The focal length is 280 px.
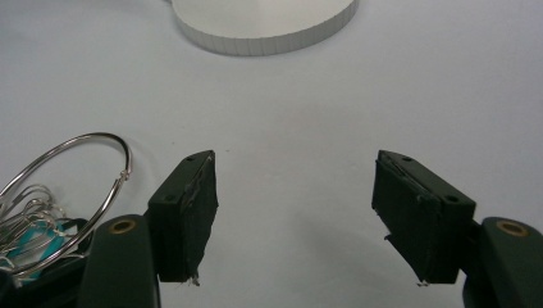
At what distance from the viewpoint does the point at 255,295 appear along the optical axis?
125 mm

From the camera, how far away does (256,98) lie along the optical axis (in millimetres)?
191

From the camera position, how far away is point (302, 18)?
21.5cm

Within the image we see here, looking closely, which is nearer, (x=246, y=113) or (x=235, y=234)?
(x=235, y=234)

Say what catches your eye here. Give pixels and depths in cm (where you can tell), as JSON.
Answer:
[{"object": "silver key ring", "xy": [96, 154]}, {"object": "white tabletop", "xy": [398, 96], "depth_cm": 18.0}]

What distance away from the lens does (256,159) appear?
164 millimetres

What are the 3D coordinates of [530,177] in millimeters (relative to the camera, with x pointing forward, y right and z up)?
(143, 135, -12)

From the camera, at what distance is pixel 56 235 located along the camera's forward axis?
0.138m

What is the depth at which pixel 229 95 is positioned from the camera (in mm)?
195

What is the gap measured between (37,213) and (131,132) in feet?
0.220

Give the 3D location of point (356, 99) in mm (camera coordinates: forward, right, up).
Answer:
(182, 56, 35)

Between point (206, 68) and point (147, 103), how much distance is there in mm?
51

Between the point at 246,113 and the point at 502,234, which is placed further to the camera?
the point at 246,113

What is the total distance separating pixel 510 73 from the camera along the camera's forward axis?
0.182 m

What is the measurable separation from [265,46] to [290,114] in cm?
6.5

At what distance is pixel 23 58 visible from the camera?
0.245 m

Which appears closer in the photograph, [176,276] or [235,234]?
[176,276]

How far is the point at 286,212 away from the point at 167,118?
0.105m
